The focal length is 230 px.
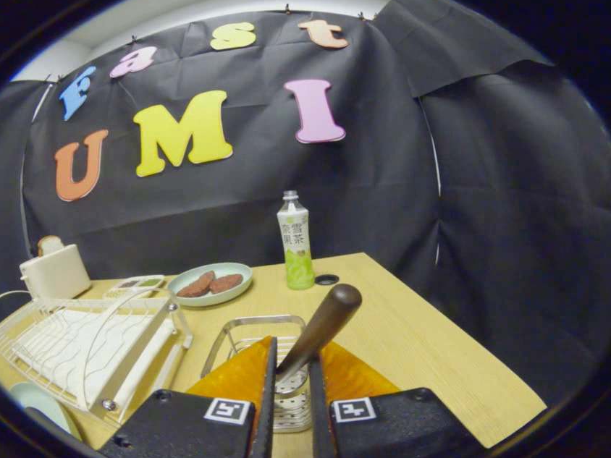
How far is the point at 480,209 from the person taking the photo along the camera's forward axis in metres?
0.549

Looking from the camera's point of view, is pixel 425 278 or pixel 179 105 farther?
pixel 425 278

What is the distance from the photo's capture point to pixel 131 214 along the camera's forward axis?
2.073 ft

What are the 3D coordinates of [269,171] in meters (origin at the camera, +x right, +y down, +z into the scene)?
(-0.108, -0.206, 0.694)

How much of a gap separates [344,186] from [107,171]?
850 millimetres

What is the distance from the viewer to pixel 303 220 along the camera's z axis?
419mm

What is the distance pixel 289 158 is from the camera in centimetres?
69.5

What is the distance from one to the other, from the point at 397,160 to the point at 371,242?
13.18 inches

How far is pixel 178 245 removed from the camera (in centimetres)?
67.7

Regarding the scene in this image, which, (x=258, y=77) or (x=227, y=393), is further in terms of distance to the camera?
(x=258, y=77)

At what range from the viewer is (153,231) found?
65.5 centimetres

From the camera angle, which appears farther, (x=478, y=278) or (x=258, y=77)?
(x=258, y=77)

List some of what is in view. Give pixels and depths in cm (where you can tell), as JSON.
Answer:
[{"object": "basket", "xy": [258, 335]}, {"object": "plate", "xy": [38, 401]}, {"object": "spoon", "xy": [323, 328], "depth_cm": 8.2}, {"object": "desk", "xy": [439, 349], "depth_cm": 20.5}]

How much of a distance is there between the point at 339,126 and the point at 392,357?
736 millimetres

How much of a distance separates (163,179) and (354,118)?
0.672m

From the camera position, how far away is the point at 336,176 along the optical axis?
0.724 meters

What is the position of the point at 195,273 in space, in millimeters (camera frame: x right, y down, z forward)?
(-286, 128, 551)

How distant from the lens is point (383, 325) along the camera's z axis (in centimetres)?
27.8
